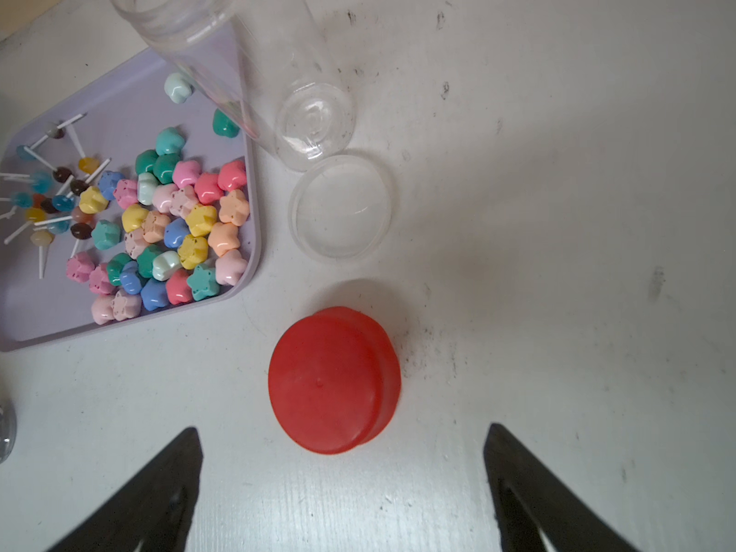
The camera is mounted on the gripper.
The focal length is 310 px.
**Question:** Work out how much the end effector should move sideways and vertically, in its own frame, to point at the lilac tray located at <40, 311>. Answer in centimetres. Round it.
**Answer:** left: 28, down: 7

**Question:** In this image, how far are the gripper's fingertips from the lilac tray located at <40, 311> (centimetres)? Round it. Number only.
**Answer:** 34

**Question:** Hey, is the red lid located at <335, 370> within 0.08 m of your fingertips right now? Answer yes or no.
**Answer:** yes

